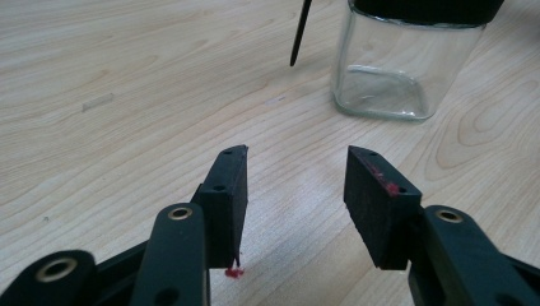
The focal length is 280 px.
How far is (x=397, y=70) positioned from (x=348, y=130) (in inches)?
1.82

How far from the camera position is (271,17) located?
1.006 feet

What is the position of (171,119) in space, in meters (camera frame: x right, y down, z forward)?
(-0.067, -0.023, 0.186)

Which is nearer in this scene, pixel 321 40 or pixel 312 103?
pixel 312 103

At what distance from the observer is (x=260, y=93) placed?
0.208 meters

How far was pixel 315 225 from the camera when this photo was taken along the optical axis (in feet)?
0.445

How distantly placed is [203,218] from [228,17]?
0.291 meters

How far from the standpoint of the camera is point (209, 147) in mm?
169

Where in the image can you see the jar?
(401, 60)

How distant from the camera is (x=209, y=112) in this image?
19.1cm

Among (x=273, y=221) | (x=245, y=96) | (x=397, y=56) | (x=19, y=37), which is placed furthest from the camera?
(x=19, y=37)

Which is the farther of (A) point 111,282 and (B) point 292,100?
(B) point 292,100

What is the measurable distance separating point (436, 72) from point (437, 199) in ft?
0.244

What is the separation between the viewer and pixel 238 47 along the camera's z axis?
0.257 metres

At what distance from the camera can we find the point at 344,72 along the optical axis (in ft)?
0.576

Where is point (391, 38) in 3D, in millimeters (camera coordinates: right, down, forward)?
(67, -63, 152)

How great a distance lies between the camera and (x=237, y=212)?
0.270 ft

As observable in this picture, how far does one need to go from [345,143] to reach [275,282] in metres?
0.096
